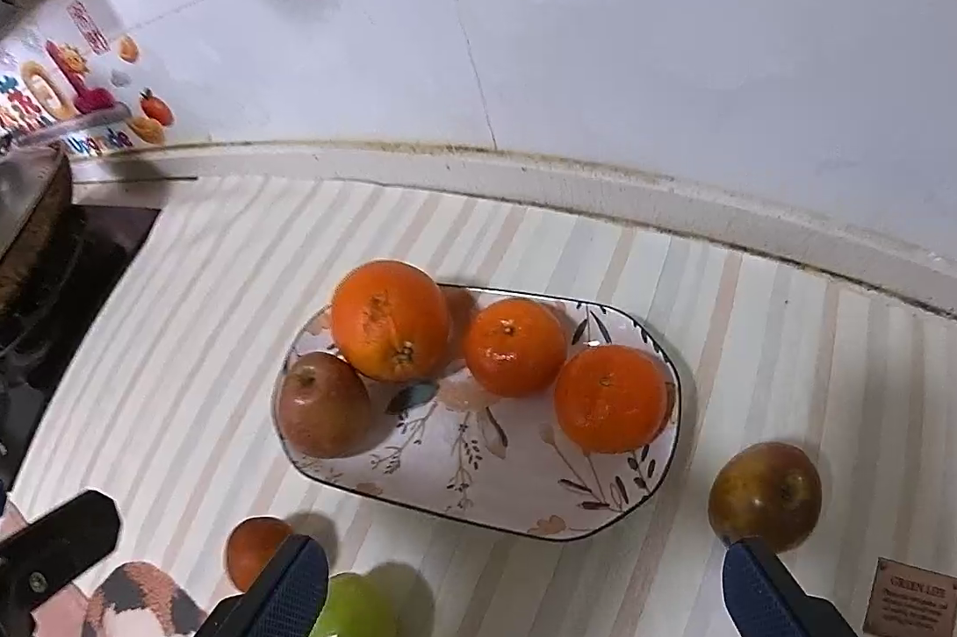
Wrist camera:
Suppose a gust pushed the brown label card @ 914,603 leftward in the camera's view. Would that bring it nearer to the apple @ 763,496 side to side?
Yes
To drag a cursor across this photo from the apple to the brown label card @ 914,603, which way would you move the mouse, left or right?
Right
